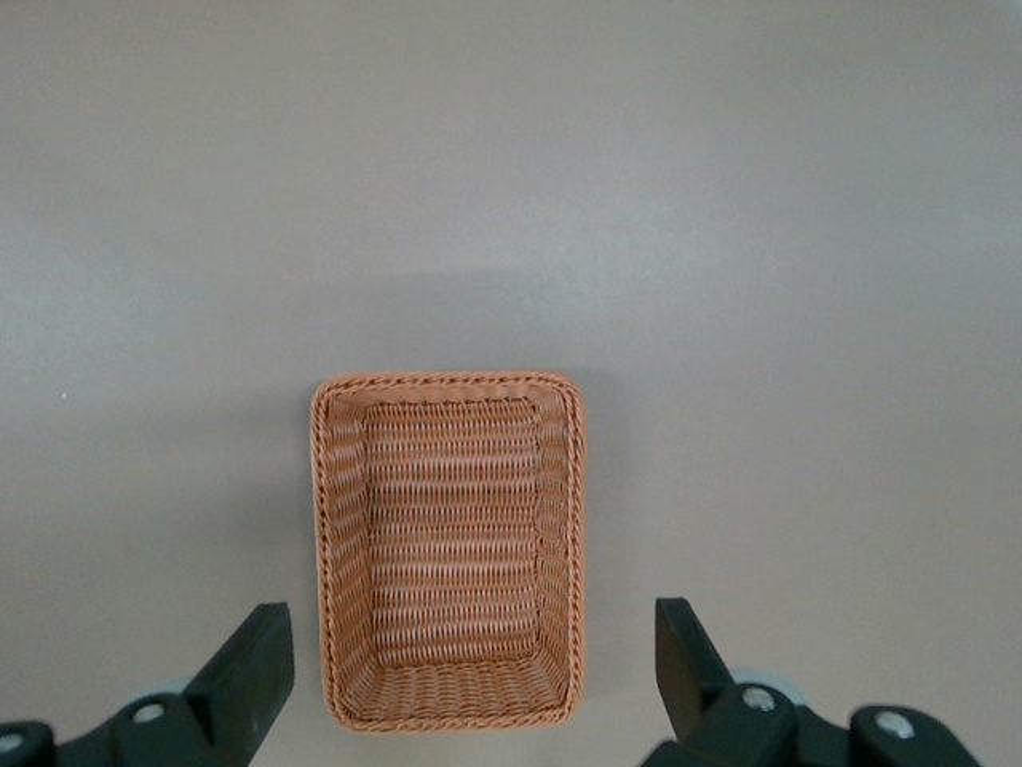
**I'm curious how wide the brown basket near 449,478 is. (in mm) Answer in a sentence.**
The width across the brown basket near 449,478 works out to 243 millimeters.

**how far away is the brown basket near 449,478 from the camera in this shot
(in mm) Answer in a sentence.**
The distance from the camera to the brown basket near 449,478 is 617 millimeters.

